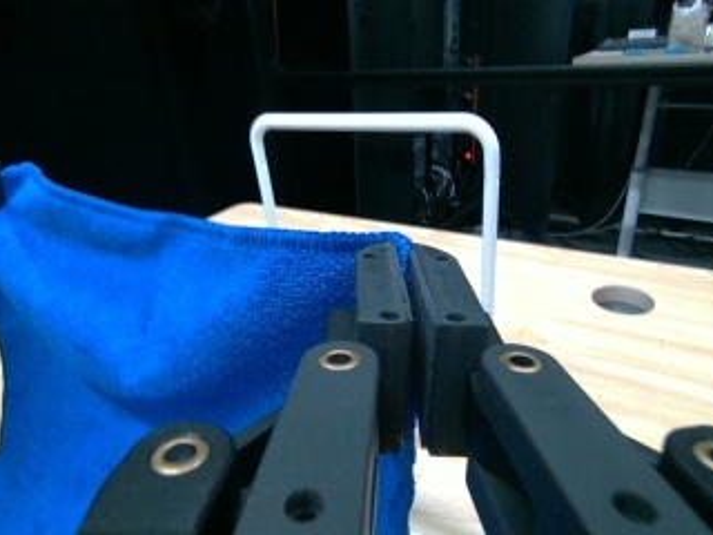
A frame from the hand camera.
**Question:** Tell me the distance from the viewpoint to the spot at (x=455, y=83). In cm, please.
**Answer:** 113.7 cm

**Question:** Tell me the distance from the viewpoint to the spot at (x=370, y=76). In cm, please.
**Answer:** 126.9 cm

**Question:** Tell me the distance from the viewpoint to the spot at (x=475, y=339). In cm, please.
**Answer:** 7.6 cm

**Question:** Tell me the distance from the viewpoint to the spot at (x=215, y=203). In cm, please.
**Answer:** 149.2 cm

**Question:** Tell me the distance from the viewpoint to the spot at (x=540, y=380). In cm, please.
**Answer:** 6.6 cm

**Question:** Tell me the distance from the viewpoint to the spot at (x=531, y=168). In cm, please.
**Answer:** 165.8 cm

